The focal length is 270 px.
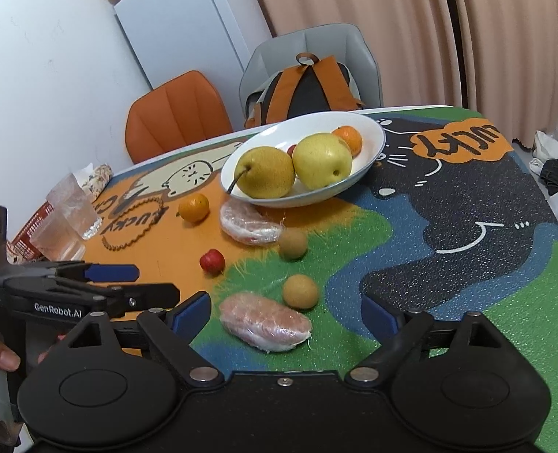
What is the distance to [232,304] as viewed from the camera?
20.7cm

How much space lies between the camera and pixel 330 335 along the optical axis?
7.26 inches

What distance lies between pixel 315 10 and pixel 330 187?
1.415 metres

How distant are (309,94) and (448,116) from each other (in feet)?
1.418

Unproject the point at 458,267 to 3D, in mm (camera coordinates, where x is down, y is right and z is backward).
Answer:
(32, 143, -183)

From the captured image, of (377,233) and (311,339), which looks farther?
(377,233)

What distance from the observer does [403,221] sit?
0.237m

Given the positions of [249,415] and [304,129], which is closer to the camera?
[249,415]

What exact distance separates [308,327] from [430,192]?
186mm

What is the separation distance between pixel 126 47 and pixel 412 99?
1563mm

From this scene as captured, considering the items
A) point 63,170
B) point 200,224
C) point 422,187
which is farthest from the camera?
point 63,170

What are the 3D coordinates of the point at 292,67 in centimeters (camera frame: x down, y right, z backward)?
(-49.1, 4.0, -74.1)

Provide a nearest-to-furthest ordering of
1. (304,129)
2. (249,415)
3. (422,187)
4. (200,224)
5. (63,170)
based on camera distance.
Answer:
1. (249,415)
2. (422,187)
3. (200,224)
4. (304,129)
5. (63,170)

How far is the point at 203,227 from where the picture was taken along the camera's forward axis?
1.121ft

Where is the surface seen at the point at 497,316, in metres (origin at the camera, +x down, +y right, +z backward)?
(0.064, 0.156, -0.140)

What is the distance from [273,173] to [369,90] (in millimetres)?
573

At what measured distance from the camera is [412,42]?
3.531 ft

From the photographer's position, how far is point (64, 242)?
0.387 metres

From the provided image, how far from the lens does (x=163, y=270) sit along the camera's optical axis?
306 mm

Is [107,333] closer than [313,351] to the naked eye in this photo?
Yes

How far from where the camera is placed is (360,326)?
181 millimetres

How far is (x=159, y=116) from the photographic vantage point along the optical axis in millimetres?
1077

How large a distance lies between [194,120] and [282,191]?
989mm
